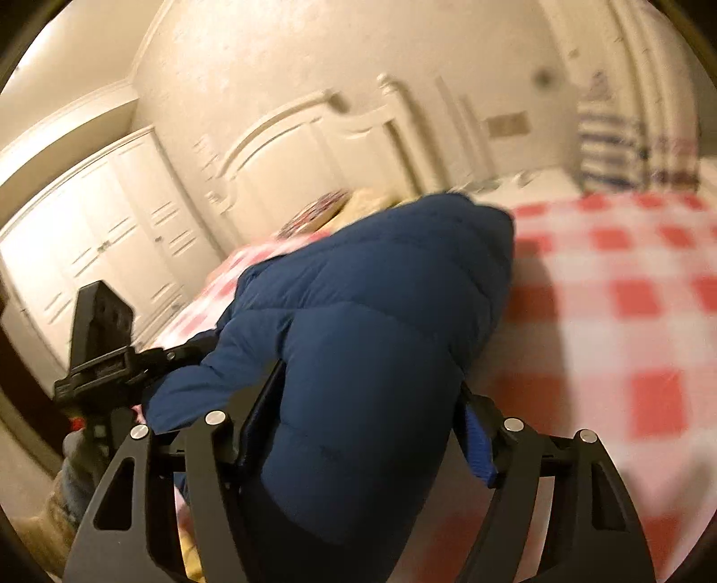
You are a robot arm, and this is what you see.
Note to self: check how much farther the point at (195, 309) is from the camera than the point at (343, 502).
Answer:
Close to 0.502 meters.
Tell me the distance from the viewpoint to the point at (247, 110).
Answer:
It's 1.208 meters away.
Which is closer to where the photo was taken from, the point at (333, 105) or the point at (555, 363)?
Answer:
The nearer one is the point at (555, 363).
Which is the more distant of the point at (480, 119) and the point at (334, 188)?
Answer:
The point at (334, 188) is farther.
